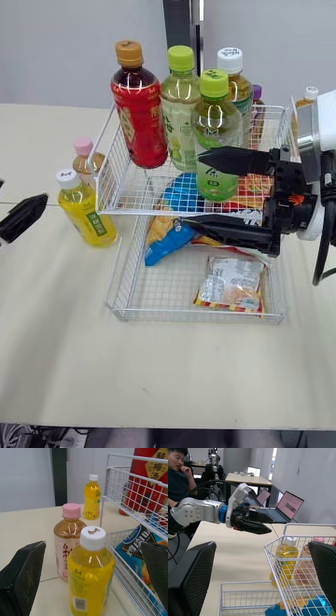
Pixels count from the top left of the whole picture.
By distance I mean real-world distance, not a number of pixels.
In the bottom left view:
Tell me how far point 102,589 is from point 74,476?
2.252 ft

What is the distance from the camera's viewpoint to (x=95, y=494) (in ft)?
1.545

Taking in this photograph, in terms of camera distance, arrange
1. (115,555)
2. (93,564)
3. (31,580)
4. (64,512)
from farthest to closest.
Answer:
(115,555)
(64,512)
(93,564)
(31,580)

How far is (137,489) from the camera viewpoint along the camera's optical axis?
0.204 m

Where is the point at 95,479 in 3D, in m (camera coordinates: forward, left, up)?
(0.460, -0.039, 0.177)

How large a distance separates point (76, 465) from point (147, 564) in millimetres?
730

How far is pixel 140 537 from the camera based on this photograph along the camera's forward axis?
10.66 inches

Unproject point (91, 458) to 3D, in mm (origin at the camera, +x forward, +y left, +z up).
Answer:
(721, -42, 387)

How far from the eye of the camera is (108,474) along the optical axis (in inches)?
9.93

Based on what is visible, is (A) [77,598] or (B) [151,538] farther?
(B) [151,538]

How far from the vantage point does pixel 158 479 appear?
0.635ft

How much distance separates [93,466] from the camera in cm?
74.5

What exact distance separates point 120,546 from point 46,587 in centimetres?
18.0

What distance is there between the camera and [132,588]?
0.872 feet

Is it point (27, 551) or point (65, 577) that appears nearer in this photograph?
point (27, 551)

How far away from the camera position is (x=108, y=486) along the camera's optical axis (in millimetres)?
268

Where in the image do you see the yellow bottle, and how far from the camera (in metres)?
[89, 577], 0.158 metres

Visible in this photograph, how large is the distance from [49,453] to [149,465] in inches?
23.69

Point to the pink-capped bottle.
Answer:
[71,549]
